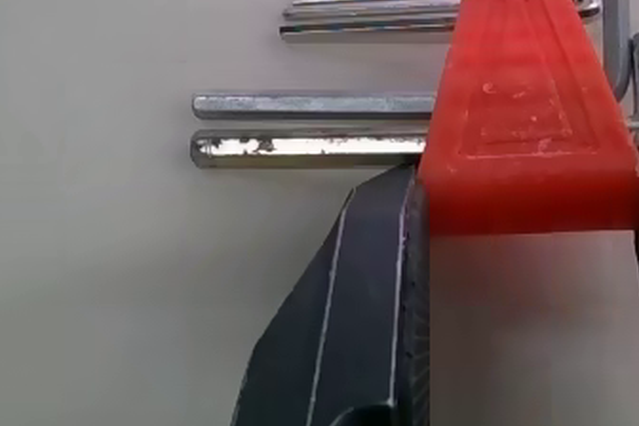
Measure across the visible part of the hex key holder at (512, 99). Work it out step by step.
True size ≈ 2.3 cm
Opposite edges: (437, 103), (613, 95)
Size in pixels = √((613 − 437)² + (103 − 95)²) = 176 px
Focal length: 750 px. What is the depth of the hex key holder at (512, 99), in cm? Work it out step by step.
Distance from the camera = focal length × true size / size in pixels = 750 × 2.3 / 176 = 9.8 cm
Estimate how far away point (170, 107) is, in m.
0.116
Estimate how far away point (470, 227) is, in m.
0.091
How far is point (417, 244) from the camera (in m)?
0.078
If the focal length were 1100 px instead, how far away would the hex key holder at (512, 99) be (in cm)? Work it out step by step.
Distance from the camera = focal length × true size / size in pixels = 1100 × 2.3 / 176 = 14.4 cm
